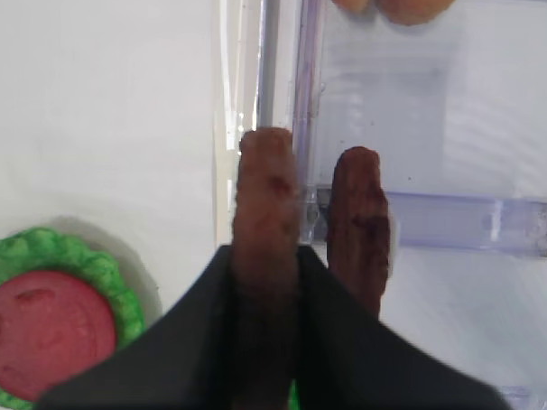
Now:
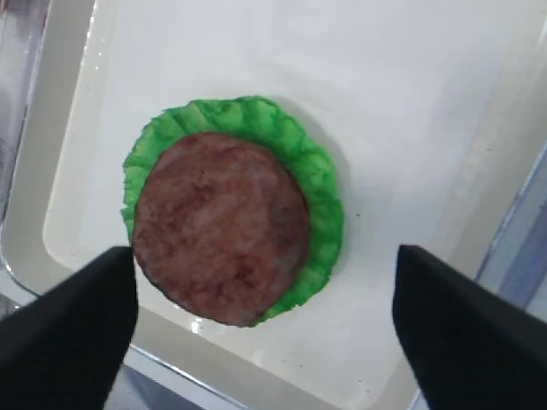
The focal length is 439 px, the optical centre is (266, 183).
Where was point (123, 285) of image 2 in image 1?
on the gripper
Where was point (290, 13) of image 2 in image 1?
[44, 150]
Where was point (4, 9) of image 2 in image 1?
out of view
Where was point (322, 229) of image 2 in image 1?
[123, 314]
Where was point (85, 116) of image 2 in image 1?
out of view
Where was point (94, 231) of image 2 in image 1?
out of view
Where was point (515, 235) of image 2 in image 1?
hidden
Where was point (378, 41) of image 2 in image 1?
[122, 156]
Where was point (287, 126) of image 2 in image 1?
[67, 243]
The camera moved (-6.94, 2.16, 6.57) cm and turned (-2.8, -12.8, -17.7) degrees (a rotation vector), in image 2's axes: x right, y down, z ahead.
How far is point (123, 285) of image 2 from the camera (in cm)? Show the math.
Same point in image 1: it moves with the camera, so can't triangulate
Depth ≈ 11.0 cm
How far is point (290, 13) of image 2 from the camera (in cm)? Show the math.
Same point in image 1: (44, 150)
Lens distortion: small
Without the rotation = (44, 150) rotated by (2.8, 12.8, 17.7) degrees = (175, 85)
Shift in x = 175 − 290 = -115 px
Pixels from centre = 175 − 266 = -91 px
Depth = (focal length × move right − pixels from centre × move ahead) / shift = (439 × (-6.94) − (-91) × 6.57) / (-115) = (-3046.66 − (-597.87)) / (-115) = -2448.79 / (-115) = 21.3 cm
